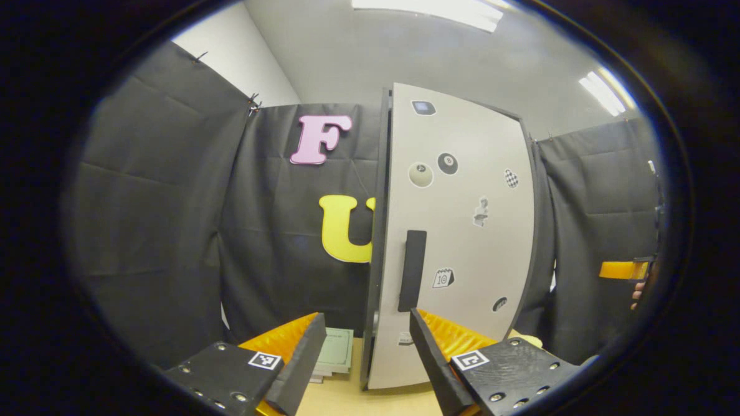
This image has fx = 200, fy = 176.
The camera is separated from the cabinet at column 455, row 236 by 34.5 cm.
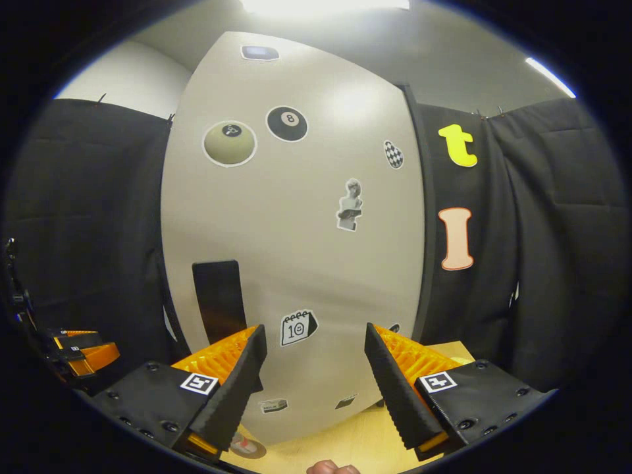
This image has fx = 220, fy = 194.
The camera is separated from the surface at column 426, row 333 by 72.1 cm.
